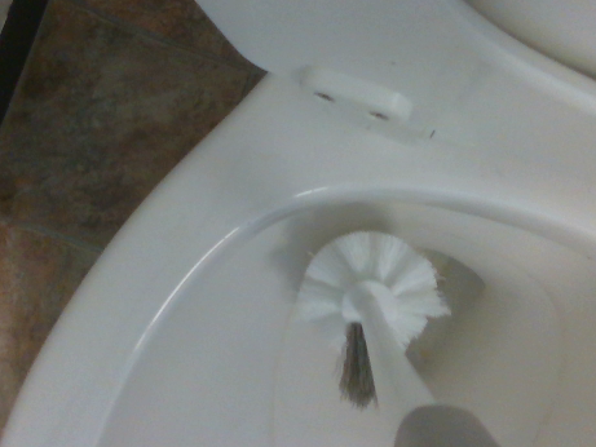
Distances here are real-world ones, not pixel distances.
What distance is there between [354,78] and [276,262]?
0.19 metres

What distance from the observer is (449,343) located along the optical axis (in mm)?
569

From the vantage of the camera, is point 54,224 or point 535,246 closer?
point 535,246

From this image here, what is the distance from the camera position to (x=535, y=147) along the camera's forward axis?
26.9 cm

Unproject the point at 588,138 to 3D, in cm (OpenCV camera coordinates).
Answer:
(9.0, -2.6, 24.8)

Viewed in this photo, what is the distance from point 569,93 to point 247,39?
0.10 metres

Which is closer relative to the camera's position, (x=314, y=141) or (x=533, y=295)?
(x=314, y=141)

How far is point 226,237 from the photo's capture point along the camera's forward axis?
31.6 cm

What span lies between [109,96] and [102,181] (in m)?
0.08

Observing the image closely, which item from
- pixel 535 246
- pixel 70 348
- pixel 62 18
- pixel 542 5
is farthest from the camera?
pixel 62 18

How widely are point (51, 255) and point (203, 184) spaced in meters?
0.44

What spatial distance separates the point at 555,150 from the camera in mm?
265

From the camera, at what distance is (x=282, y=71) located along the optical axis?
0.28 metres

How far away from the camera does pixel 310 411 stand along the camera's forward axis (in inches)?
20.01

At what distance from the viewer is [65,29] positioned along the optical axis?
0.70m

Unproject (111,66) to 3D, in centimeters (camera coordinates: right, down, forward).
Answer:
(-17.0, -14.4, 70.6)

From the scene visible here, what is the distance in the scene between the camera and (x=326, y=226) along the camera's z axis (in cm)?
43.4

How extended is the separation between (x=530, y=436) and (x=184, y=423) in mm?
214

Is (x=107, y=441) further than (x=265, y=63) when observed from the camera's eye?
Yes

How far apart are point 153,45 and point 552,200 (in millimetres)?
478

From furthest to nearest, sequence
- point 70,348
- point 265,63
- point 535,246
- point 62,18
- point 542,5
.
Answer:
point 62,18, point 535,246, point 70,348, point 265,63, point 542,5

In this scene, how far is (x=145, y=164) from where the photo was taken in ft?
2.34

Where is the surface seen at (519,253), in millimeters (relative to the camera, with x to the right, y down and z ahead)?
(134, 18, 486)
